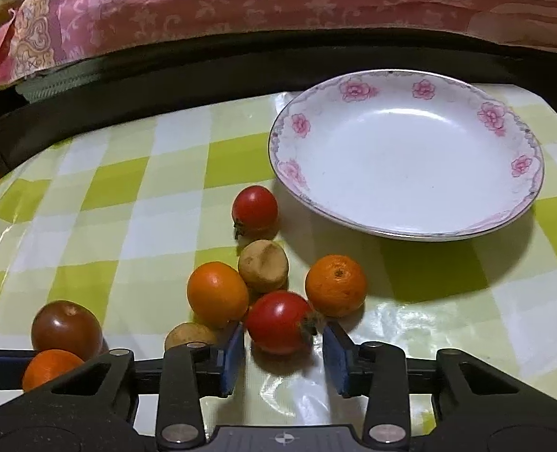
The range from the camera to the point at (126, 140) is 32.0 cm.
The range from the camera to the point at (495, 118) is 22.4 cm.
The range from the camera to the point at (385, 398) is 6.8 cm.
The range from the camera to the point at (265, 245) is 18.7 cm.
